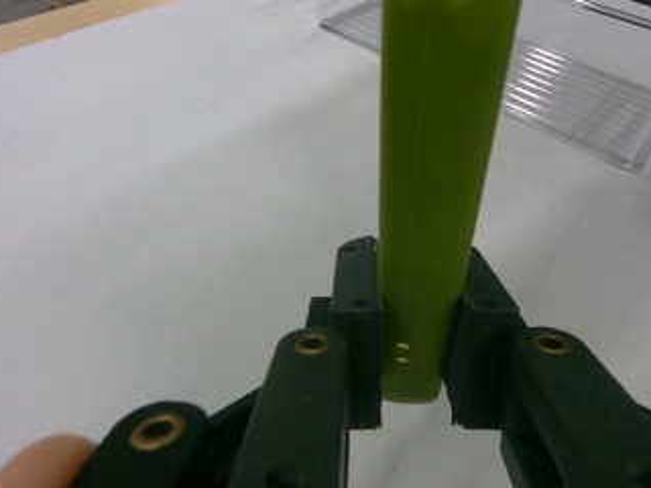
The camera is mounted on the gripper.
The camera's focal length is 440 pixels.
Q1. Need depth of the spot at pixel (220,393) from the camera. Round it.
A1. 16 centimeters.

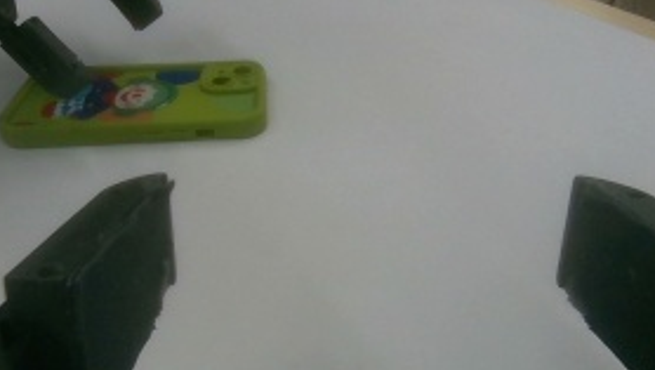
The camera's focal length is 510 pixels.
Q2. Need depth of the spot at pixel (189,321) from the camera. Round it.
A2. 20 centimeters.

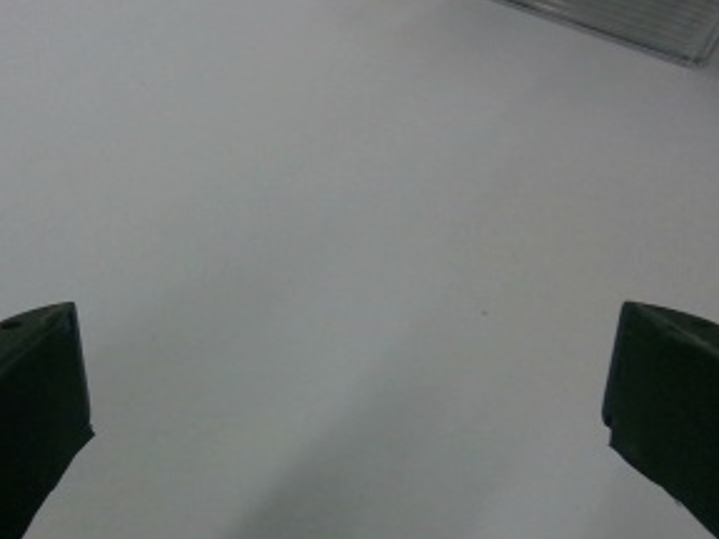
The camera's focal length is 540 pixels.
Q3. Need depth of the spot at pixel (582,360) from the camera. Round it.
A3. 19 centimeters.

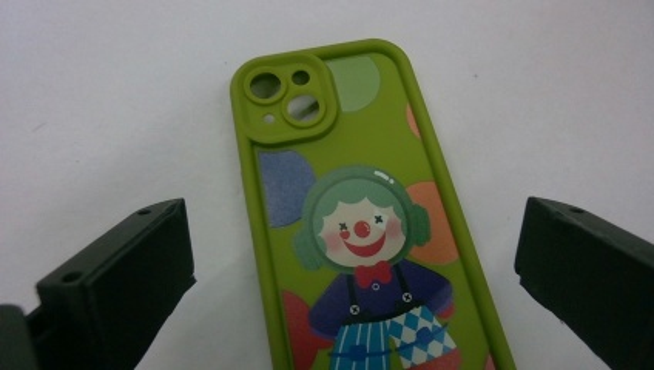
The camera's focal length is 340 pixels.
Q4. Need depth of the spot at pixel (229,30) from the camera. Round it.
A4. 16 centimeters.

